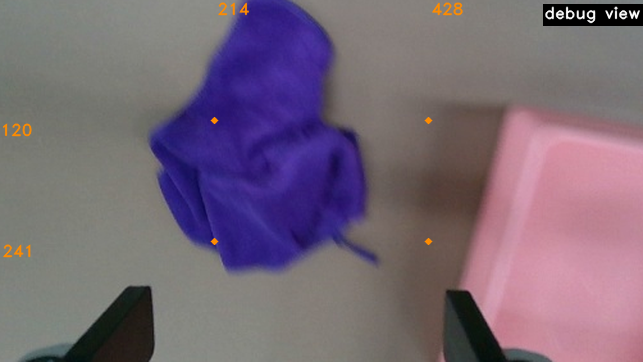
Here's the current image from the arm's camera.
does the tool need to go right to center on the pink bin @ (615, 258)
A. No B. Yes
B
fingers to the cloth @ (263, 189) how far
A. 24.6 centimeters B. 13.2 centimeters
A
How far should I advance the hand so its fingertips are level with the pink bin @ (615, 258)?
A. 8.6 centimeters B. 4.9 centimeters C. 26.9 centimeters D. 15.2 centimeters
C
